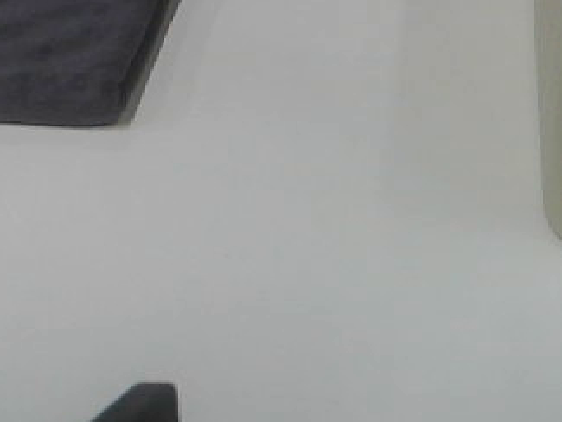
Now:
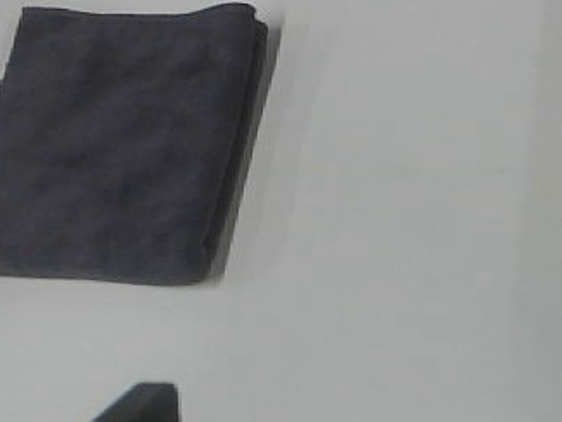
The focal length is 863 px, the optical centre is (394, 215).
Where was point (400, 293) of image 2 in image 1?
[292, 133]
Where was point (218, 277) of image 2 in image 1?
[129, 122]
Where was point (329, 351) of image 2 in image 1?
[228, 170]
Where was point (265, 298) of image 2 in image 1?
[171, 135]
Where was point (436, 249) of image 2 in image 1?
[323, 106]
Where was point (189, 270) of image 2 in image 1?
[105, 103]
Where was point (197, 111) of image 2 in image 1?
[118, 1]
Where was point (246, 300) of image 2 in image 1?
[153, 136]
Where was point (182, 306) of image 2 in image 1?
[91, 140]
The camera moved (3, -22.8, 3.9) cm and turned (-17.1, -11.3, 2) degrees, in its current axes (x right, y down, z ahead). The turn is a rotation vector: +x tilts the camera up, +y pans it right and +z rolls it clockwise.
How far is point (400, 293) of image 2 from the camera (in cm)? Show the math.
Match in image 1: (292, 133)
Lens distortion: small
Without the rotation = (292, 133) rotated by (17.1, 11.3, -2) degrees = (455, -142)
Parallax in y = -142 - 293 = -435 px
Pixels from centre = -142 - 215 = -357 px
Depth = (focal length * move down - pixels from centre * move ahead) / parallax = (863 * (-22.8) - (-357) * 3.9) / (-435) = (-19676.4 - (-1392.3)) / (-435) = -18284.1 / (-435) = 42.0 cm
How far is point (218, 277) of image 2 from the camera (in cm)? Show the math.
Match in image 1: (129, 122)
Lens distortion: small
Without the rotation = (129, 122) rotated by (17.1, 11.3, -2) degrees = (287, -139)
Parallax in y = -139 - 277 = -416 px
Pixels from centre = -139 - 215 = -354 px
Depth = (focal length * move down - pixels from centre * move ahead) / parallax = (863 * (-22.8) - (-354) * 3.9) / (-416) = (-19676.4 - (-1380.6)) / (-416) = -18295.8 / (-416) = 44.0 cm
